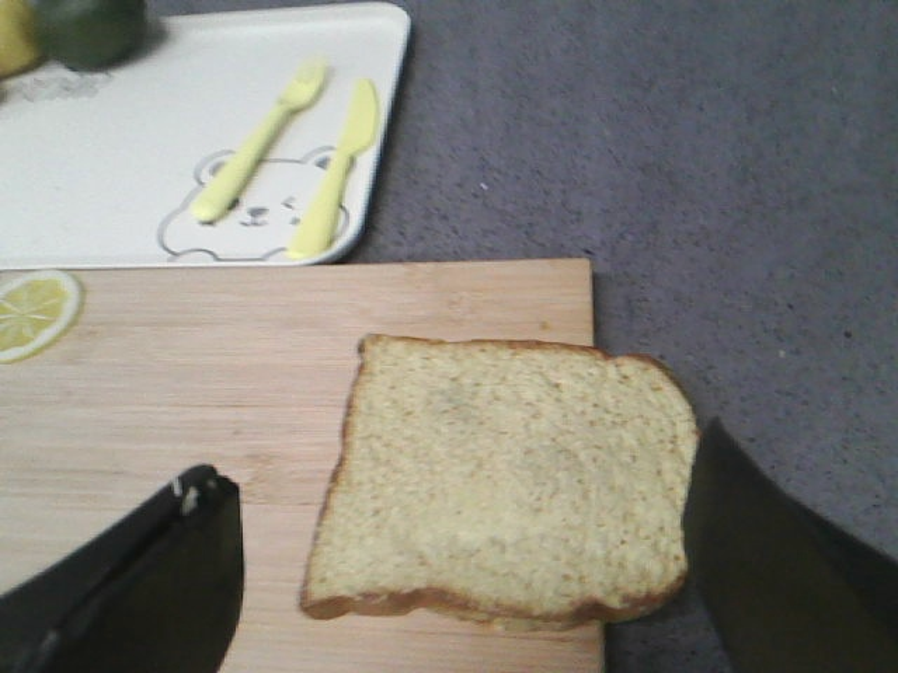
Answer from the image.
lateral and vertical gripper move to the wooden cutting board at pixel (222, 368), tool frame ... Left by 112mm, down by 68mm
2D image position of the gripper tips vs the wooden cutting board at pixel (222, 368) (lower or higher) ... Lower
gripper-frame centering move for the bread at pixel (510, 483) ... Right by 21mm, down by 81mm
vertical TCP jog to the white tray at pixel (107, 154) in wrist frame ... Up by 11mm
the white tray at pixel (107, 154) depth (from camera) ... 469mm
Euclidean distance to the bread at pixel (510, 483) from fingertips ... 154mm
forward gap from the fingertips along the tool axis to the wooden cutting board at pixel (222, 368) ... 206mm
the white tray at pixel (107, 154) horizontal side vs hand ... Left
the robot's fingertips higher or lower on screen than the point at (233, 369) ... Lower
